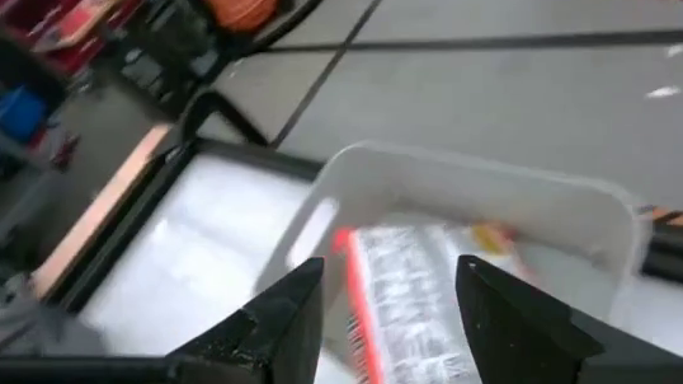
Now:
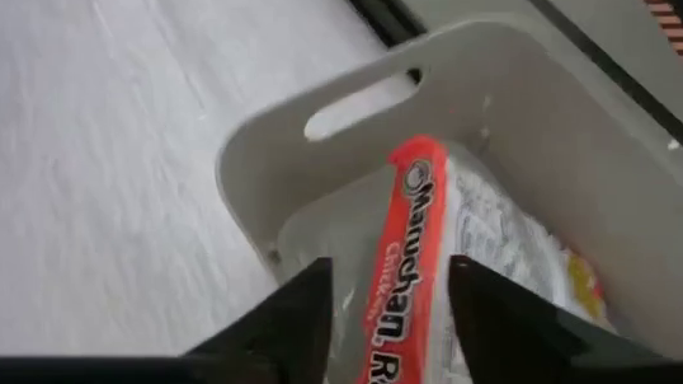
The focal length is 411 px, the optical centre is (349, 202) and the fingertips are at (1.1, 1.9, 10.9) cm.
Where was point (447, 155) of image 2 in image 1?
[355, 228]
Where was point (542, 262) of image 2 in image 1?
[437, 245]
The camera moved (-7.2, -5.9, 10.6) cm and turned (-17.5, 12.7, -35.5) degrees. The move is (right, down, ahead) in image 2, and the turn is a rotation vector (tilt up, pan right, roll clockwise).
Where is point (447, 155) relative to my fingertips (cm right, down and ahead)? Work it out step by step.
In image 1: (355, 228)
Lens distortion: small
Without the rotation = (355, 228) rotated by (17.5, -12.7, 35.5) degrees = (289, 77)
Disparity in x = 289 - 447 = -158 px
Pixels from centre = 289 - 349 = -60 px
Depth = (focal length * move right - pixels from centre * move ahead) / disparity = (411 * (-7.2) - (-60) * 10.6) / (-158) = (-2959.2 - (-636)) / (-158) = -2323.2 / (-158) = 14.7 cm
Right of the camera = (x - centre x) * depth / focal length = (447 - 349) * 14.7 / 411 = 3.5 cm
Down from the camera = (y - centre y) * depth / focal length = (155 - 202) * 14.7 / 411 = -1.7 cm
From the fingertips = (right, down, depth) - fingertips = (3.5, -1.7, 14.7) - (1.1, 1.9, 10.9) = (2.4, -3.6, 3.8) cm
Would the fingertips close on that exact spot? no
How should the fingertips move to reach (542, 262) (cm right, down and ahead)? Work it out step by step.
In image 1: (437, 245)
Lens distortion: small
Without the rotation = (437, 245) rotated by (17.5, -12.7, 35.5) degrees = (347, 141)
Disparity in x = 347 - 542 = -195 px
Pixels from centre = 347 - 349 = -2 px
Depth = (focal length * move right - pixels from centre * move ahead) / disparity = (411 * (-7.2) - (-2) * 10.6) / (-195) = (-2959.2 - (-21.2)) / (-195) = -2938 / (-195) = 15.1 cm
Right of the camera = (x - centre x) * depth / focal length = (542 - 349) * 15.1 / 411 = 7.1 cm
Down from the camera = (y - centre y) * depth / focal length = (262 - 202) * 15.1 / 411 = 2.2 cm
From the fingertips = (right, down, depth) - fingertips = (7.1, 2.2, 15.1) - (1.1, 1.9, 10.9) = (6.0, 0.3, 4.2) cm
Would the fingertips close on that exact spot? no
